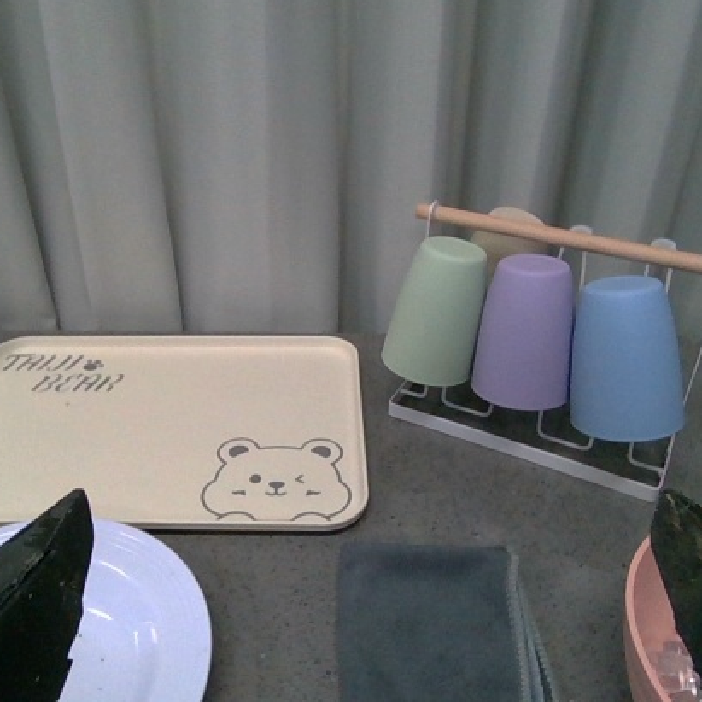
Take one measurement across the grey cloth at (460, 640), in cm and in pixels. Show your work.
True span ≈ 12.1 cm
Endpoints: (338, 637), (540, 642)
Span in pixels = √((540 - 338)² + (642 - 637)²) = 202 px
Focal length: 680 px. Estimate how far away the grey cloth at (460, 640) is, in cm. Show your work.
Distance = focal length × true span / span in pixels = 680 × 12.1 / 202 = 40.7 cm
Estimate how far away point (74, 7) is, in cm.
57.8
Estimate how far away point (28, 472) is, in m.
0.566
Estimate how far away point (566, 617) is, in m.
0.431
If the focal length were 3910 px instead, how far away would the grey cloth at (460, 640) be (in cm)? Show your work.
Distance = focal length × true span / span in pixels = 3910 × 12.1 / 202 = 234.2 cm
